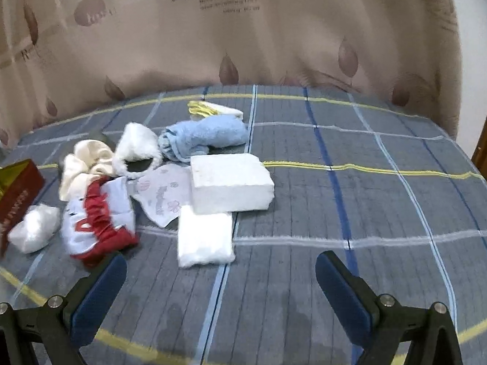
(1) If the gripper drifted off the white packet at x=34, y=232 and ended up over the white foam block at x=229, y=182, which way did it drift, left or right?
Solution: Right.
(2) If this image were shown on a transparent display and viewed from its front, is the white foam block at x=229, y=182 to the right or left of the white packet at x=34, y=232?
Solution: Right.
